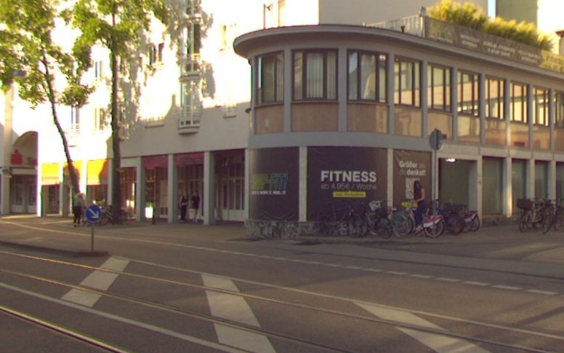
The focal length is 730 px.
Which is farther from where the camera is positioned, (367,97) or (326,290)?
(367,97)

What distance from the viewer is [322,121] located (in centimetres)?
2320

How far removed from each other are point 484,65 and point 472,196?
5476mm

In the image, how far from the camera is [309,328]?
1266cm

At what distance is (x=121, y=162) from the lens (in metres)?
42.1

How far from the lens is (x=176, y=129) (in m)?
37.9

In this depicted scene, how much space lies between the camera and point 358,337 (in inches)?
456

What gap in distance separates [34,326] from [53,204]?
1465 inches

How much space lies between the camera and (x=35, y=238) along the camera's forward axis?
5067cm

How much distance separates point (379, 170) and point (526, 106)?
30.2ft

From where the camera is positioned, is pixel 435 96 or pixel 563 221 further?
pixel 563 221

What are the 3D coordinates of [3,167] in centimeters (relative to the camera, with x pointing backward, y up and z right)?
(-5630, 67, -2020)

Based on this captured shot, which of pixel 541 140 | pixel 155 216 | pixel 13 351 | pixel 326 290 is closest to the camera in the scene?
pixel 13 351

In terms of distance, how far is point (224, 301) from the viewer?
17054mm

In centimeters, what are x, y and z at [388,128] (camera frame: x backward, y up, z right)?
(-2367, 154, 354)

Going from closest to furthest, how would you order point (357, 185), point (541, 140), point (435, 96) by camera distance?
point (357, 185) → point (435, 96) → point (541, 140)

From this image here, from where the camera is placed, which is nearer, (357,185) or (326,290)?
(326,290)

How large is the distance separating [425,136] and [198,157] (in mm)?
14447

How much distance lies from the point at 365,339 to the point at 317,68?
41.8 ft

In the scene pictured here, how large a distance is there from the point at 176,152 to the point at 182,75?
3.78m

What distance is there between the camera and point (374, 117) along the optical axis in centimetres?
2363

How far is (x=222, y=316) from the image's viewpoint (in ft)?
46.8

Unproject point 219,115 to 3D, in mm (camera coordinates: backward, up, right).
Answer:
(-34857, 2816, -2818)
